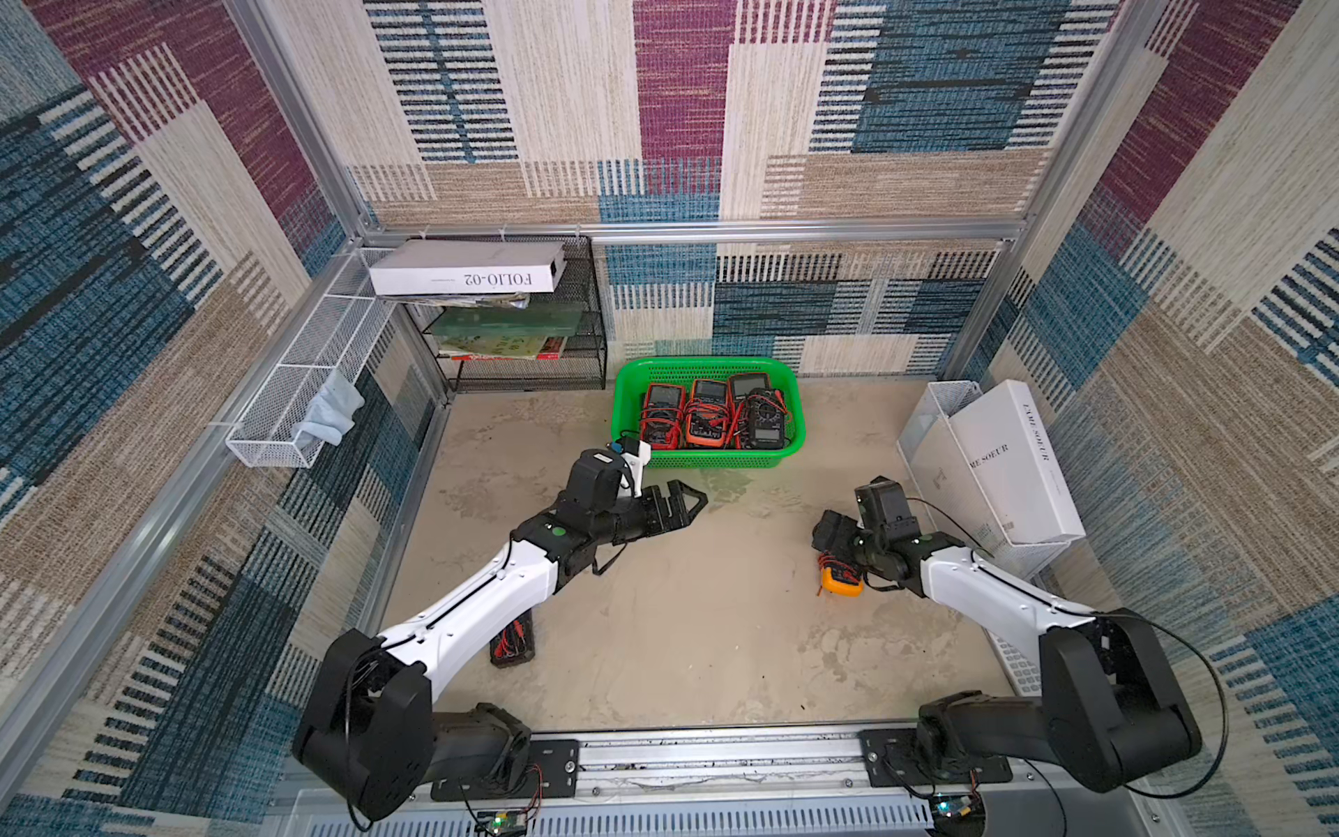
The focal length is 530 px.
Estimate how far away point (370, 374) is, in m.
0.996
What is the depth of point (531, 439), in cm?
113.9
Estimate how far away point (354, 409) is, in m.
0.744
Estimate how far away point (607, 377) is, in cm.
114.4
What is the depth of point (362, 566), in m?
0.959
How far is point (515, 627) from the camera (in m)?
0.839
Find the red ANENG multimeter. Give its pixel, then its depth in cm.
(744, 385), 108.5 cm
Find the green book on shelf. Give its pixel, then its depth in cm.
(480, 330), 96.4 cm
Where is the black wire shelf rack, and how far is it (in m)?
(587, 358), 1.034 m
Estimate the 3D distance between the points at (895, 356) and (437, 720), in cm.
113.0
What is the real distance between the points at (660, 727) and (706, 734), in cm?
6.9
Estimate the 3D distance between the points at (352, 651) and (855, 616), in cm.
73.7
